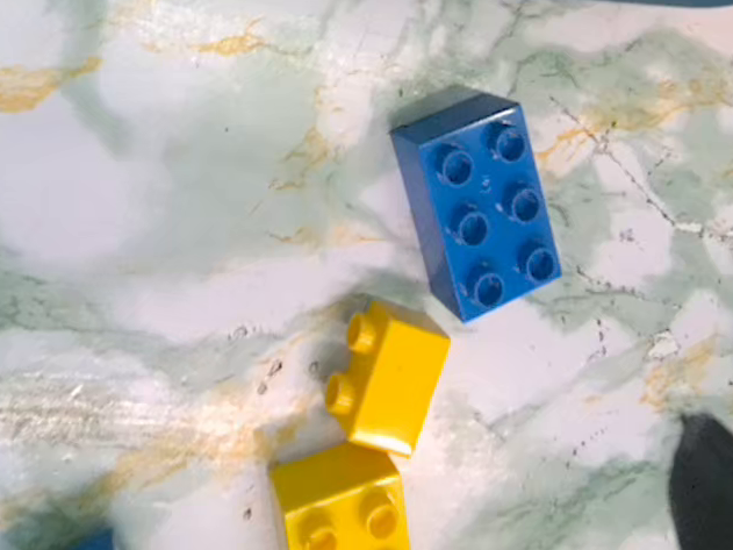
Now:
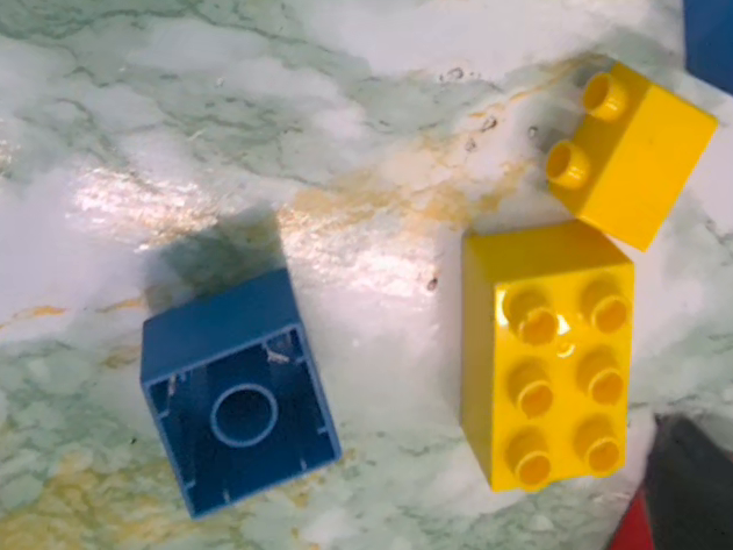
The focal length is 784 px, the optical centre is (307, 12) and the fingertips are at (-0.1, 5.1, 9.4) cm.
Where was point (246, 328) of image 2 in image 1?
out of view
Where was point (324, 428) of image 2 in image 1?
out of view
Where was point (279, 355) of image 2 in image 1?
out of view
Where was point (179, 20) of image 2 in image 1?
[1, 331]
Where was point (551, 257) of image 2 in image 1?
[331, 478]
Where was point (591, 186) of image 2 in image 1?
[357, 411]
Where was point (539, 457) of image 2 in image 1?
out of view
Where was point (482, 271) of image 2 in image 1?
[281, 499]
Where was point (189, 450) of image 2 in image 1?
out of view
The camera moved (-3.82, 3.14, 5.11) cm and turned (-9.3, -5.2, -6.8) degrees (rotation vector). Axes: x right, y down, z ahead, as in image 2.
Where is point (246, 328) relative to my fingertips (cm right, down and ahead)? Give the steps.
Same point in image 1: out of view, so can't triangulate
Estimated depth ≈ 15.3 cm
Right of the camera ≈ -1.2 cm
Down from the camera ≈ 5.8 cm
From the fingertips = (right, down, depth) - fingertips = (-1.2, 5.8, 15.3) - (-0.1, 5.1, 9.4) = (-1.1, 0.7, 5.9) cm
Between the fingers? no
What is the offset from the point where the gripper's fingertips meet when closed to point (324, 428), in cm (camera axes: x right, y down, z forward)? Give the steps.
Same point in image 1: out of view, so can't triangulate
Estimated depth ≈ 15.7 cm
Right of the camera ≈ 0.3 cm
Down from the camera ≈ 7.8 cm
From the fingertips = (right, down, depth) - fingertips = (0.3, 7.8, 15.7) - (-0.1, 5.1, 9.4) = (0.4, 2.7, 6.3) cm
Between the fingers? no
